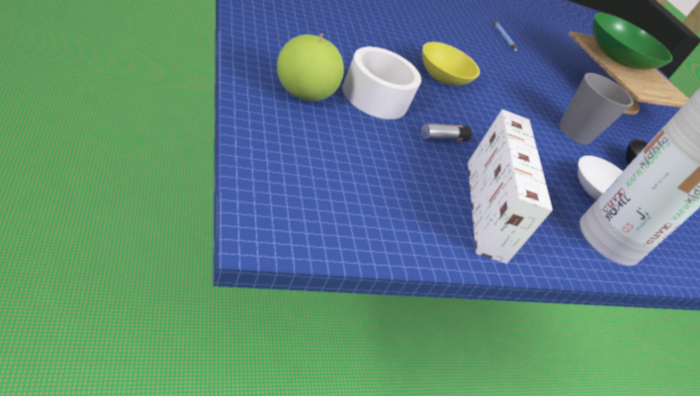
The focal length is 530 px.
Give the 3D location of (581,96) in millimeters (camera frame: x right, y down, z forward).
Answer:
(356, -156, 807)

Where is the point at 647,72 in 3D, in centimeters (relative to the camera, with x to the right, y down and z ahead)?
(56.8, -24.0, 100.2)

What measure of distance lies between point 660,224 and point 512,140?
0.199m

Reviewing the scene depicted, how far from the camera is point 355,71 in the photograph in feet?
2.230

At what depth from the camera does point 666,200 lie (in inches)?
22.80

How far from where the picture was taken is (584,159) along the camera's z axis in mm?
756

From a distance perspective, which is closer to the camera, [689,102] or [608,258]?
[689,102]

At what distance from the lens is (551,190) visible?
28.11 inches

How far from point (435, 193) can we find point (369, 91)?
158mm

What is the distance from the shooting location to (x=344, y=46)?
2.628 feet

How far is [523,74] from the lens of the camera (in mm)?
962

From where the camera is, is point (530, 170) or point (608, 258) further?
point (608, 258)

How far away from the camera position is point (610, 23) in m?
1.037

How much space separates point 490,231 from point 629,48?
1.919ft

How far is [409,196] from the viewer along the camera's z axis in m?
0.602

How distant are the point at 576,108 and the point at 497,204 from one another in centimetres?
36.0

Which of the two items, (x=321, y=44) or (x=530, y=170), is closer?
(x=530, y=170)
